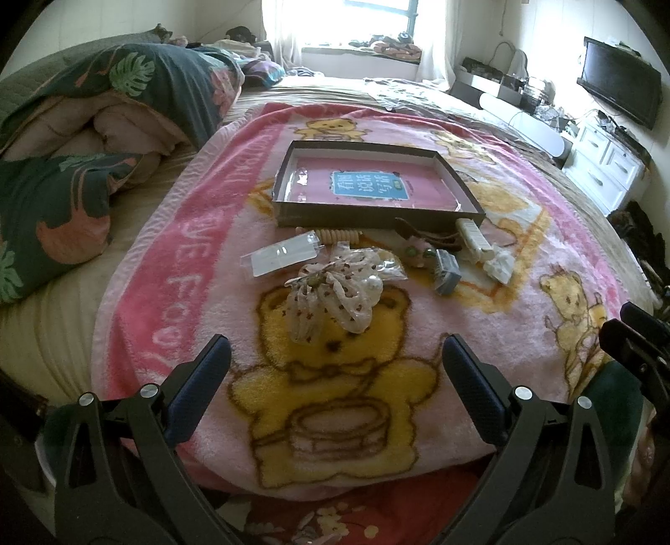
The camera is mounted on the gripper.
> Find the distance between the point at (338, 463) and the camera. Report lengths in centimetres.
17.2
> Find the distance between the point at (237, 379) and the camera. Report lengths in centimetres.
19.6
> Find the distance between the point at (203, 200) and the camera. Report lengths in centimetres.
37.4
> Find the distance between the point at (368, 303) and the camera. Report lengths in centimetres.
18.3
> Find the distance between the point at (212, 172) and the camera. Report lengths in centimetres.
43.6
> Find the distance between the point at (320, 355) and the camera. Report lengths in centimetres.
21.3
